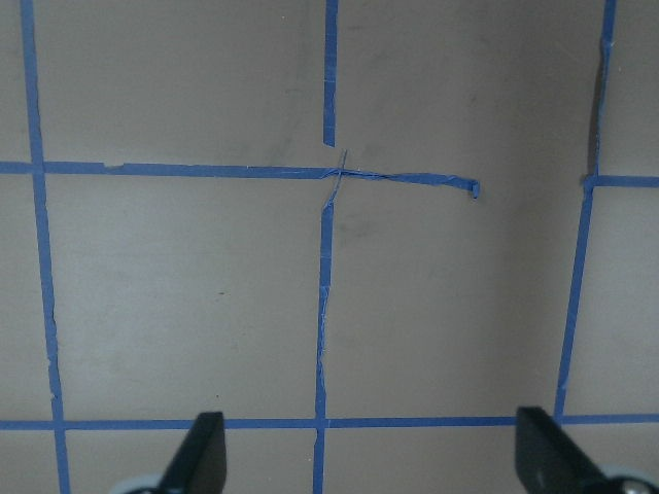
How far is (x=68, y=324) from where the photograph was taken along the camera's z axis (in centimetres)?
42.9

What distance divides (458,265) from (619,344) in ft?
0.609

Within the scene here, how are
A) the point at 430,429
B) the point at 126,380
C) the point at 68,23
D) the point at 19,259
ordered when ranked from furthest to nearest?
the point at 430,429 → the point at 126,380 → the point at 19,259 → the point at 68,23

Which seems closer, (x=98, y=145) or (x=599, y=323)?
(x=98, y=145)

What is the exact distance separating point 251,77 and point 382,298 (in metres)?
0.225

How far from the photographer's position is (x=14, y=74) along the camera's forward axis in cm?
38.4

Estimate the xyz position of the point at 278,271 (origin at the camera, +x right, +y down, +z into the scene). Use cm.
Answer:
(-4.7, 2.0, 43.1)

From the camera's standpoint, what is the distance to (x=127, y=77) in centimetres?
39.0

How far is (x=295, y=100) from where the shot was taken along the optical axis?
0.402m

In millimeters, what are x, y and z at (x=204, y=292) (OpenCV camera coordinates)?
(-114, 40, 431)

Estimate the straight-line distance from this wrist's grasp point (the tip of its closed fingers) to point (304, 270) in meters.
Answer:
0.277

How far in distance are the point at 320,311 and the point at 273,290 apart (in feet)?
0.156

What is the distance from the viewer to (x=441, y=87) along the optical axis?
0.408 metres

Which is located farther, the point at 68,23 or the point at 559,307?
the point at 559,307

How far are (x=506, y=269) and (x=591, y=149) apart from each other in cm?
13.0

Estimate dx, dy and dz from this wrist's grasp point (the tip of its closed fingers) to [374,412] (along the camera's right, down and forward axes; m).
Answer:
(0.030, 0.102, 0.306)

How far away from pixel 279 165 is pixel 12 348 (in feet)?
0.960

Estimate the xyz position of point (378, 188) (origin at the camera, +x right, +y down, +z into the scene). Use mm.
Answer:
(42, -53, 422)

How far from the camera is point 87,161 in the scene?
0.401 m

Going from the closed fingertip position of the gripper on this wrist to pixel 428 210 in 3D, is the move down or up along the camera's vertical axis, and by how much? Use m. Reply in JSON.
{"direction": "up", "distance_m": 0.092}

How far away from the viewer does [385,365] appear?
457mm

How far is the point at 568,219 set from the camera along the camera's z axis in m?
0.439

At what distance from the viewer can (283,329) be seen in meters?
0.443

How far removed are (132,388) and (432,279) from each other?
11.71 inches

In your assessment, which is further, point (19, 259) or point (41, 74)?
point (19, 259)

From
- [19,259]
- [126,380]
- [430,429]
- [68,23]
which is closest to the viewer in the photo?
[68,23]

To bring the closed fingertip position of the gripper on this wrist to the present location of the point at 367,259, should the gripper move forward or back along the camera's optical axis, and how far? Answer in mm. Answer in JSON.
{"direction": "forward", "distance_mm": 274}
